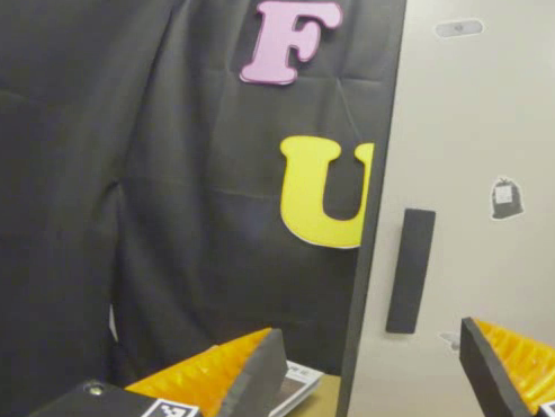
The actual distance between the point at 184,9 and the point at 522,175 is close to 129.6 centimetres.
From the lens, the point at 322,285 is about 95.9 centimetres away.
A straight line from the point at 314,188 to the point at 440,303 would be 62.5 centimetres long.
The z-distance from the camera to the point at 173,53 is 111.2 centimetres.
